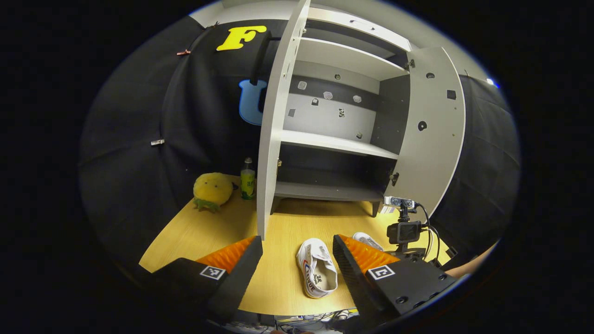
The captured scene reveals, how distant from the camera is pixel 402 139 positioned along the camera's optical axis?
47.8cm

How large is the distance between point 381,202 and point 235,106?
927mm

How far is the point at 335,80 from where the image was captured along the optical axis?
0.603m

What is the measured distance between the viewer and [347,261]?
93 millimetres

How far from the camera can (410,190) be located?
400mm

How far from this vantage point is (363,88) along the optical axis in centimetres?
61.2

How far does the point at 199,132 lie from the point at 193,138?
61 mm

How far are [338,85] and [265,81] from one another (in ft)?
1.230

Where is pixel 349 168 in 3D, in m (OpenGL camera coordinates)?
(0.284, 0.002, -0.758)

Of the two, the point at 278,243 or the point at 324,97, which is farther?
the point at 324,97

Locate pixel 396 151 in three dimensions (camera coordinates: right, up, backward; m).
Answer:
(0.418, 0.079, -0.516)

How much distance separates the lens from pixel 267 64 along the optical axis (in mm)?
603

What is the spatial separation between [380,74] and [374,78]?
0.083 m

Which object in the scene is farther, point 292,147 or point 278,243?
point 292,147

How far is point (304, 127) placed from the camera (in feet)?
2.292

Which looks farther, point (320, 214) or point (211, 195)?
point (320, 214)

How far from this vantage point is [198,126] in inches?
27.71

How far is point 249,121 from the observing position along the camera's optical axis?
713 mm

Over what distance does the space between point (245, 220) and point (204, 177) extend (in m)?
0.251

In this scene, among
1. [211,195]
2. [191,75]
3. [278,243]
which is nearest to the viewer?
[278,243]

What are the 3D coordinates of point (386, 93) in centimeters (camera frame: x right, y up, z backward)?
(45.6, 43.5, -55.4)

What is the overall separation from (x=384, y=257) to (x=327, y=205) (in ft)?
1.912

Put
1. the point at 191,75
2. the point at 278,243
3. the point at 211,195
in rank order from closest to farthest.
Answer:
the point at 278,243 < the point at 211,195 < the point at 191,75
